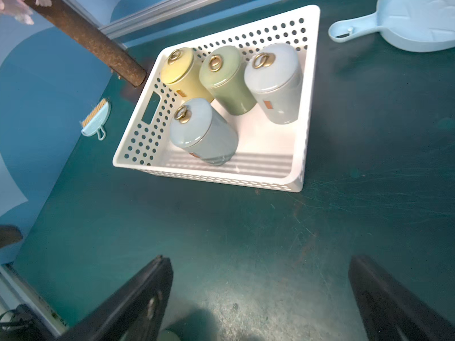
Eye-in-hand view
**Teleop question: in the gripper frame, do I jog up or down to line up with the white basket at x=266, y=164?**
down

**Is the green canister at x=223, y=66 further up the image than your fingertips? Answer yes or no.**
yes

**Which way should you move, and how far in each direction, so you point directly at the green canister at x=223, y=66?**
left by 5.9 cm; up by 7.9 cm

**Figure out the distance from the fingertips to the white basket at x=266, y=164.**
around 22.7 cm

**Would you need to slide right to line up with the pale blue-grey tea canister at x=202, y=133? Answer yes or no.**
no

